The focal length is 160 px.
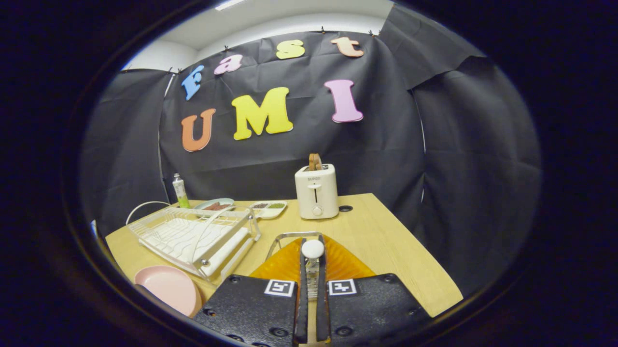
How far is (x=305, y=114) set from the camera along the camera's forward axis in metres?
0.724

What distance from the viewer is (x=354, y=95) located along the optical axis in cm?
69.5

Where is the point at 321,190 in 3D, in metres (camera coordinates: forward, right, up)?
(0.435, 0.022, -0.040)

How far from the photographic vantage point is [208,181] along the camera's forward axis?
78.8 cm

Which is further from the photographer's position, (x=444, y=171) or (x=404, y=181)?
(x=404, y=181)

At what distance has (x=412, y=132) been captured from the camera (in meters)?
0.681

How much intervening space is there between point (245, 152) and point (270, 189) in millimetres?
263

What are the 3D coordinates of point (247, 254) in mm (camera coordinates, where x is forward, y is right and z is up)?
(287, -148, -200)

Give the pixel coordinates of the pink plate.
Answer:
(169,287)

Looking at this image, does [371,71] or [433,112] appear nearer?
[433,112]

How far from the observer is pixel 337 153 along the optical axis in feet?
2.481

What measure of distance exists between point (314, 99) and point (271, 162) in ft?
1.443

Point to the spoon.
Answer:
[313, 249]

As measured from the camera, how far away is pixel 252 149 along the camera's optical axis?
757mm

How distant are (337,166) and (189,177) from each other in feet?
3.070

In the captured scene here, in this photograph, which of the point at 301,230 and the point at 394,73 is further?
the point at 394,73

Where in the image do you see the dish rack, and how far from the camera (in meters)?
[193, 236], 0.325 meters

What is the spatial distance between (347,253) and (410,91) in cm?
100.6

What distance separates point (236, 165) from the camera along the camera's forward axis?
0.771m

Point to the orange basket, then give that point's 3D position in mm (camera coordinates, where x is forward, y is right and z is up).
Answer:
(285, 265), at (89, -19, -68)

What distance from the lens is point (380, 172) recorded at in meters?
0.766
